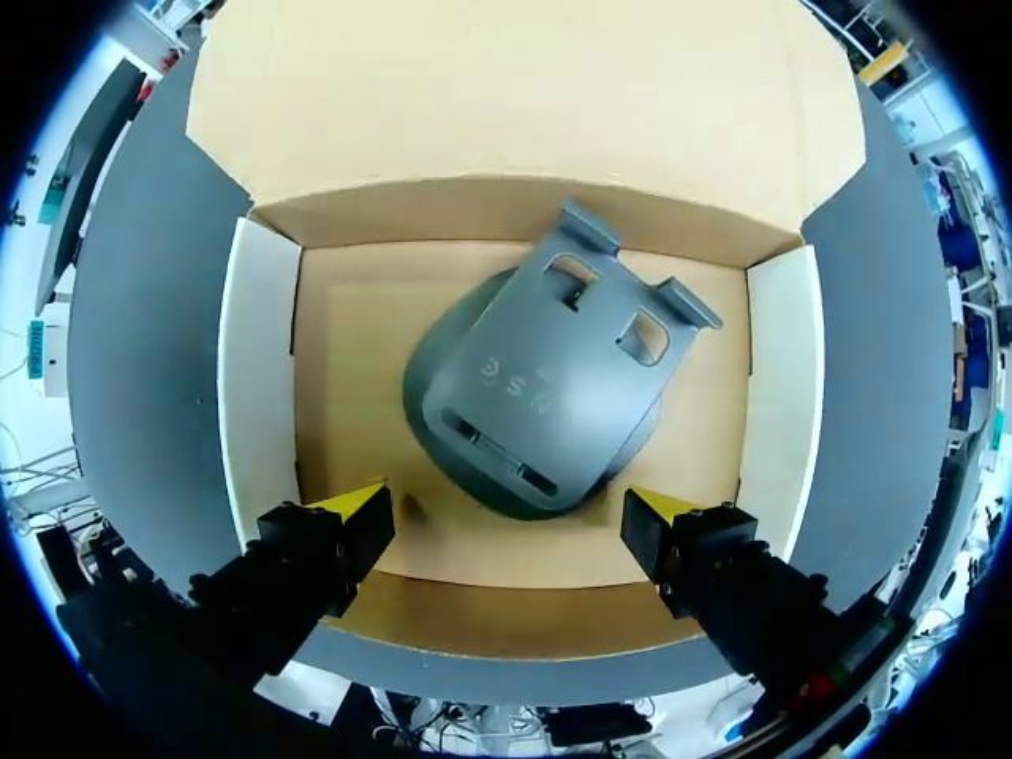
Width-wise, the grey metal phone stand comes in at 7.9 cm.
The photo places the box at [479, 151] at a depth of 6.9 cm.
